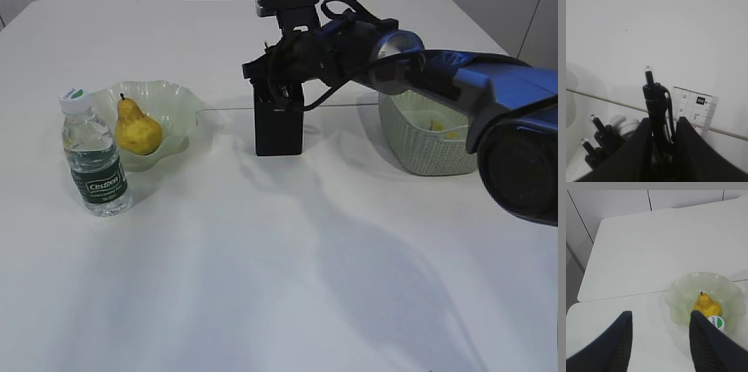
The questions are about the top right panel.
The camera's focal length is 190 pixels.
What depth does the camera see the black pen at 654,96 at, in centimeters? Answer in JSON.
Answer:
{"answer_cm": 10.6}
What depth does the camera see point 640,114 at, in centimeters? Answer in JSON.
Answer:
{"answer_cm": 25.9}
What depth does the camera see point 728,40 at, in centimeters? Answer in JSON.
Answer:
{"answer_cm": 34.1}
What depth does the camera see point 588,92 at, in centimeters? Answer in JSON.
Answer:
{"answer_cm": 28.6}
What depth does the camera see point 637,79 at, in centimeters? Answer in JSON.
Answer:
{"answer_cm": 29.7}
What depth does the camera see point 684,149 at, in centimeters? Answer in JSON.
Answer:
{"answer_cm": 9.1}
